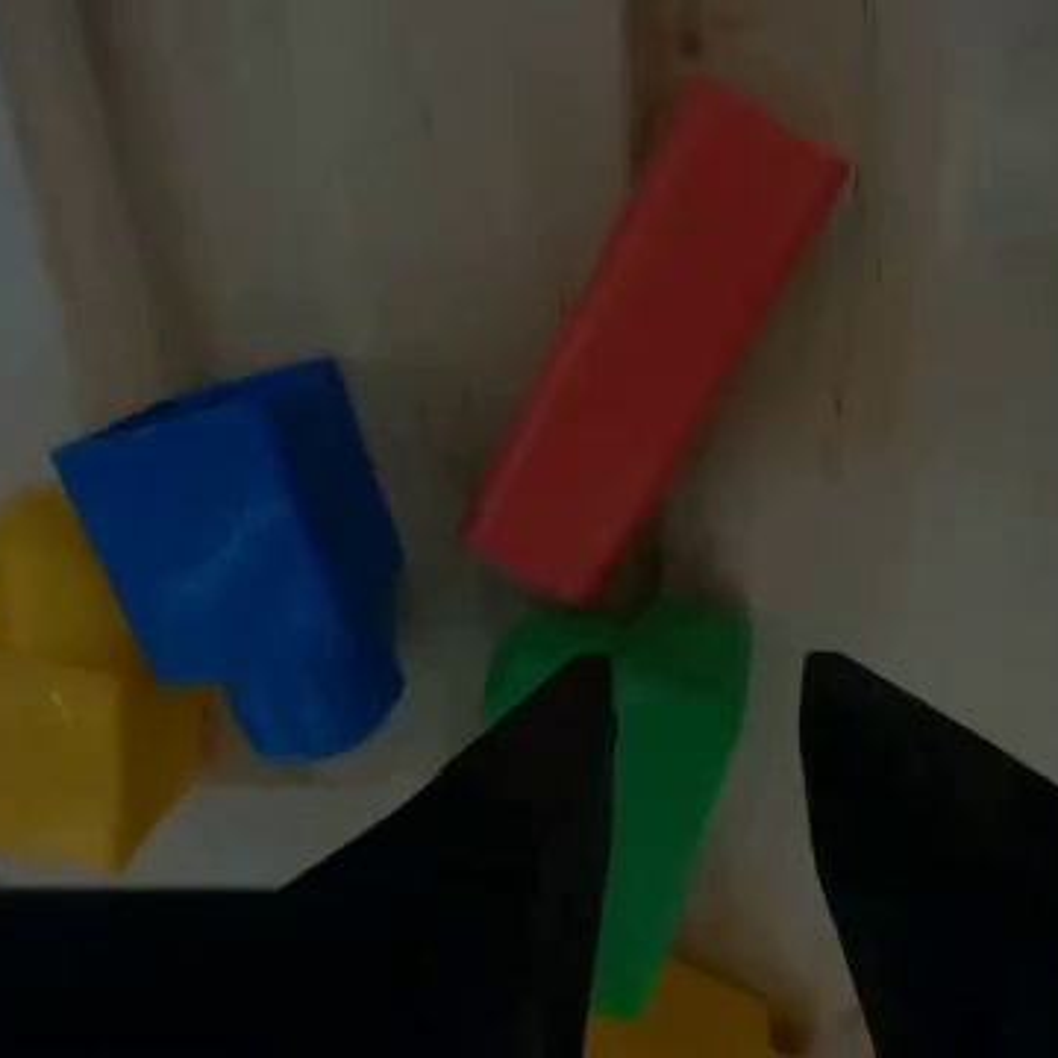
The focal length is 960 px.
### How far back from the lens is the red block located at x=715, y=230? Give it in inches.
It's about 5.3 inches away.

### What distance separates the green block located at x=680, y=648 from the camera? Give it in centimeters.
The green block located at x=680, y=648 sits about 15.2 centimeters away.

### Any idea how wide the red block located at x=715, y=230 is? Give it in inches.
That'd be about 1.0 inches.

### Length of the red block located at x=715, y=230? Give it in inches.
It measures roughly 3.0 inches.

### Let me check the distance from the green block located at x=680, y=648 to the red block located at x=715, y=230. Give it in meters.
Somewhere around 0.064 meters.

